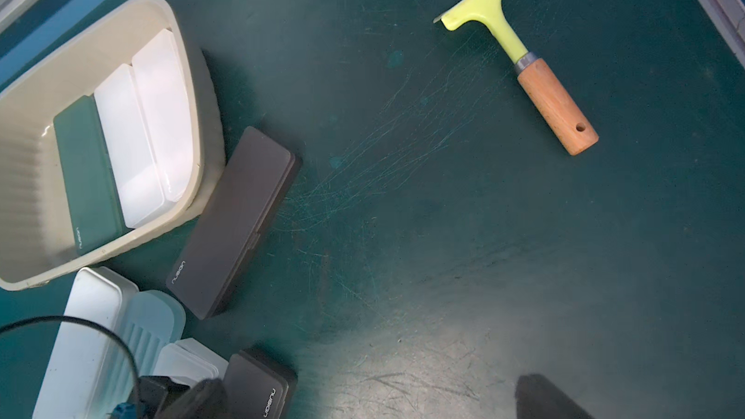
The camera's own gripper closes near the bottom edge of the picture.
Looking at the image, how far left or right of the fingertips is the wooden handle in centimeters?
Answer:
right 16.5 cm
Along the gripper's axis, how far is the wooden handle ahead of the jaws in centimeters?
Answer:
20.4 cm
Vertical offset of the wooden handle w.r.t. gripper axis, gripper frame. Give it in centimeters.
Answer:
up 4.6 cm
